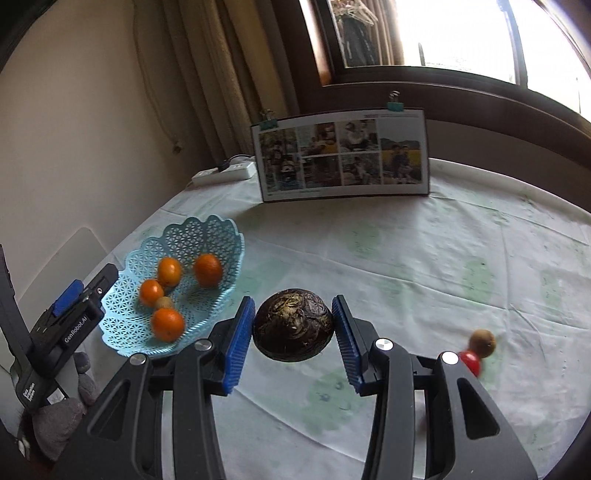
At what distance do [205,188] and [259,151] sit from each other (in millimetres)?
246

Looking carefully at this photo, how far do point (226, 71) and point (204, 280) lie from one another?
72.0cm

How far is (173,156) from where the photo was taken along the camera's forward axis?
2.558ft

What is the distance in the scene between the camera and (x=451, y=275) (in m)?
0.20

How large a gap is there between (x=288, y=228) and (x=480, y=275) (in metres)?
0.27

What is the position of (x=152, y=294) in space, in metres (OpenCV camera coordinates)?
(-0.181, 0.066, 0.245)

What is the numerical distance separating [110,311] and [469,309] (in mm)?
415

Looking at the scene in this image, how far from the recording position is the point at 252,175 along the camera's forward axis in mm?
531

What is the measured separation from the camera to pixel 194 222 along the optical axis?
0.31 meters

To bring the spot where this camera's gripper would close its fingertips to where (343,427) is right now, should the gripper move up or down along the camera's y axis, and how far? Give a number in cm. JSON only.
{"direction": "down", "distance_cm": 10.3}

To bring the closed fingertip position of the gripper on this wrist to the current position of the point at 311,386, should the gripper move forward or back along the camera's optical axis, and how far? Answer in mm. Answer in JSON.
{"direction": "forward", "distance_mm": 31}

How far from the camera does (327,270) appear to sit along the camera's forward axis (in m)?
0.26

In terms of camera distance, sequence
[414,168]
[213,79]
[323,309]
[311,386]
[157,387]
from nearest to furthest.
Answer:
[157,387]
[323,309]
[311,386]
[414,168]
[213,79]

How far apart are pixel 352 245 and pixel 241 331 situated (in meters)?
0.21

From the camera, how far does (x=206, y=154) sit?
35.27 inches

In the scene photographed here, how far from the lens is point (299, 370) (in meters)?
0.17

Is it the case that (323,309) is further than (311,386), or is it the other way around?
(311,386)

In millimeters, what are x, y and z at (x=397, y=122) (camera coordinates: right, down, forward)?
(162, -188, 290)

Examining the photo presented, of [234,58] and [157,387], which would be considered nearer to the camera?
[157,387]

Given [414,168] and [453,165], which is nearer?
[414,168]

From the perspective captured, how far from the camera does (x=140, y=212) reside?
2.373 ft

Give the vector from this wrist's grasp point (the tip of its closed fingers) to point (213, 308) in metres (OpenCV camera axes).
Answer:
(-0.066, 0.017, 0.043)

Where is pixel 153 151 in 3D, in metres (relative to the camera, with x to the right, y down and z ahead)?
(-0.542, -0.356, 0.705)

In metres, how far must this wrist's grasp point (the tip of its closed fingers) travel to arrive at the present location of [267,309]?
0.03

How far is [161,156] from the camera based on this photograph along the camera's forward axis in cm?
73.7

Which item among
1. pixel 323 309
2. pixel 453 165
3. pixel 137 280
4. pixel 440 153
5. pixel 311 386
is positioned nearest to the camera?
pixel 323 309

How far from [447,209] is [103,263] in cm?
70.9
